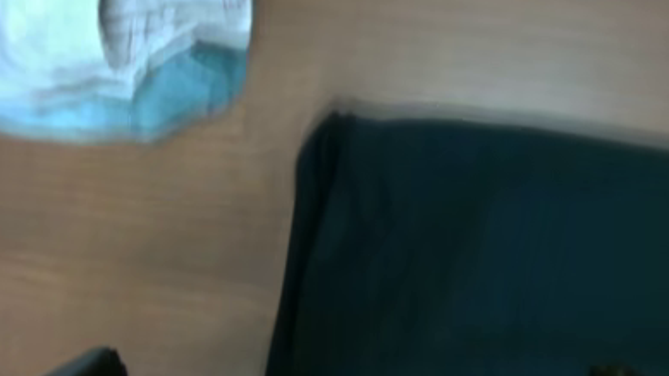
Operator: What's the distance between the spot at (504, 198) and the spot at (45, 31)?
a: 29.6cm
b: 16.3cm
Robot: a
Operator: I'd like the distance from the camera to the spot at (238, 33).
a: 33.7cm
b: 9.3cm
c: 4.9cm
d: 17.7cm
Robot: a
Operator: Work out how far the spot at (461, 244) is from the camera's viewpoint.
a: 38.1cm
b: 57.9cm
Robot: a
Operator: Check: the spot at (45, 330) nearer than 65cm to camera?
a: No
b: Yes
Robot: b
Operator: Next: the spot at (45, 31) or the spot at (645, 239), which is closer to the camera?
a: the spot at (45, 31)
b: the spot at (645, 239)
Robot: a
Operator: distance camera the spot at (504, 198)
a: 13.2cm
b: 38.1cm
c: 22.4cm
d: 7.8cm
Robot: b
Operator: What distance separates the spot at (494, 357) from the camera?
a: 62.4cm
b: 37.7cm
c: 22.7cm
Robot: b
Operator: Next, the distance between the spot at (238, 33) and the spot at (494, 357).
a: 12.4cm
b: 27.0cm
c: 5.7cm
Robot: b
